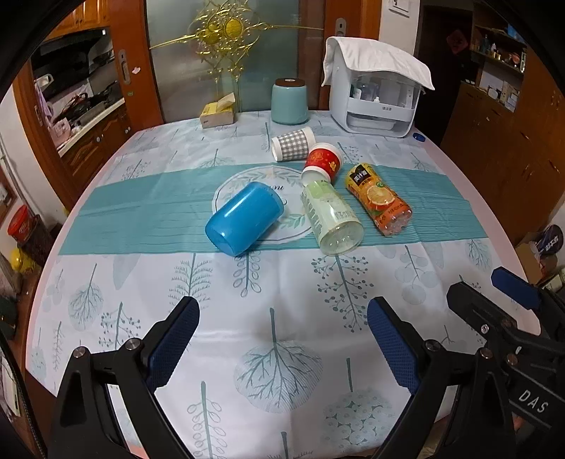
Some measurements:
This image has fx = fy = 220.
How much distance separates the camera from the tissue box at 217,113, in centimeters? 55.9 centimeters.
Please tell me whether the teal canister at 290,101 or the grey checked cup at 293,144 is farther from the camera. The teal canister.
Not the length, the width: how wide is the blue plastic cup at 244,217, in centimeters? 6.7 centimeters.
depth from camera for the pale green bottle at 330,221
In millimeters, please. 268 millimeters.
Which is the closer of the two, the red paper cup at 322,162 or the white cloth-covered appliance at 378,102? The red paper cup.
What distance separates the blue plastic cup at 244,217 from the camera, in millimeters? 283 millimeters.
